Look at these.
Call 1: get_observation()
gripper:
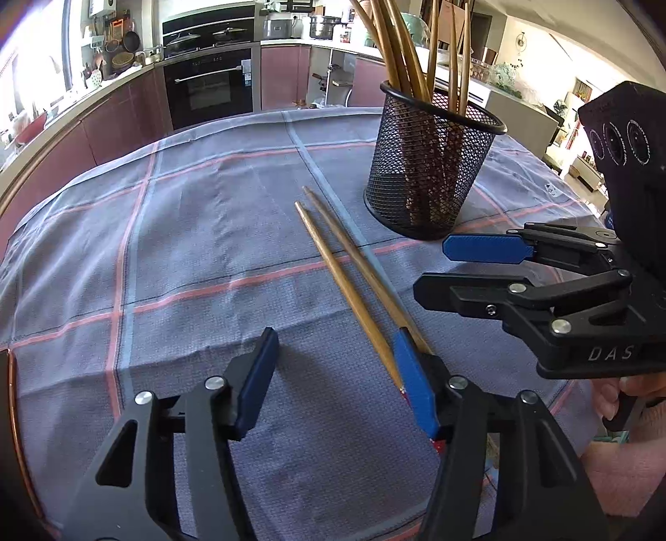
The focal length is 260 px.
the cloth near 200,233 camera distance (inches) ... 6.2
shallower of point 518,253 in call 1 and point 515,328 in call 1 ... point 515,328 in call 1
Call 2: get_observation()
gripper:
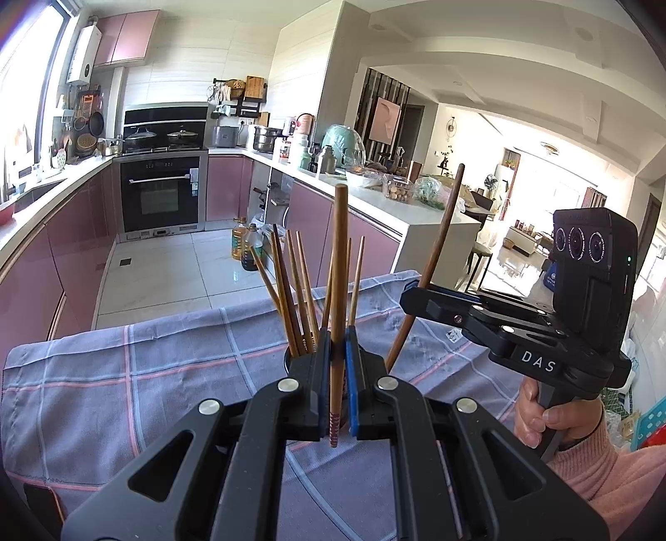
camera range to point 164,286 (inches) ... 55.6
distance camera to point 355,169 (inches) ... 55.9
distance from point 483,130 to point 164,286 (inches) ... 240.6
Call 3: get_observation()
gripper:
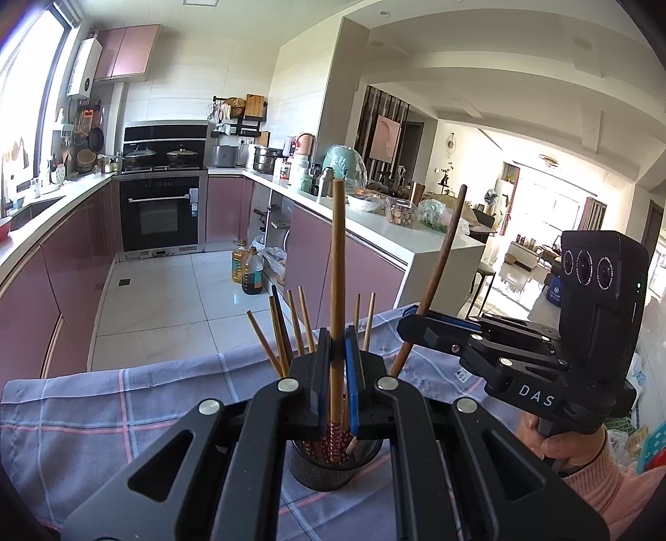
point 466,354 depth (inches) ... 4.8
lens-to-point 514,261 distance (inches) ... 148.4
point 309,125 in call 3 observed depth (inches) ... 66.1
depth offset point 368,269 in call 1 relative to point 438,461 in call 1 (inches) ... 2.5
